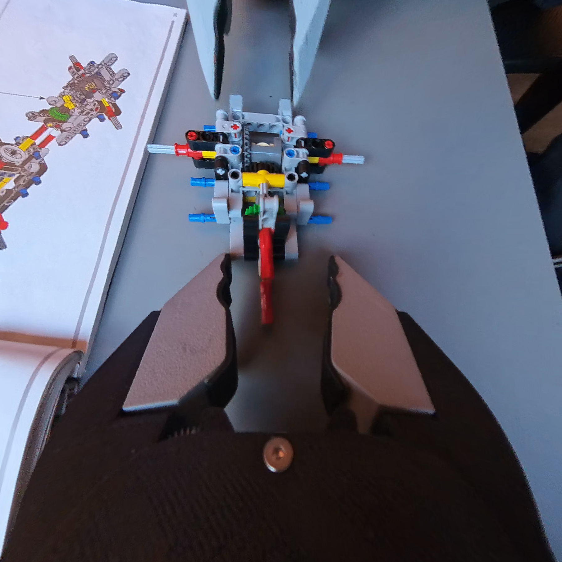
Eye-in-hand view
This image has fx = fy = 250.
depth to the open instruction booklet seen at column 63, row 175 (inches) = 6
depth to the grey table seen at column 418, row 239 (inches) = 7
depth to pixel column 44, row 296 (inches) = 5
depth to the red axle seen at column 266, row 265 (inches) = 5
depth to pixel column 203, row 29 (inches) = 5
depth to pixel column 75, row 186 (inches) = 6
